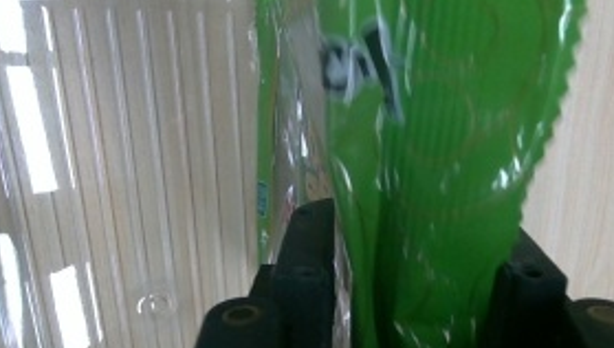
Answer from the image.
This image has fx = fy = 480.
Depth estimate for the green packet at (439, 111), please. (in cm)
7 centimetres

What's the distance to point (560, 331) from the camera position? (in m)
0.07 metres

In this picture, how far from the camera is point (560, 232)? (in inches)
9 inches

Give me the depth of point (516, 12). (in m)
0.06 metres

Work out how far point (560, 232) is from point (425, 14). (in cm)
21 centimetres

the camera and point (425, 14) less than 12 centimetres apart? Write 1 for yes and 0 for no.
1

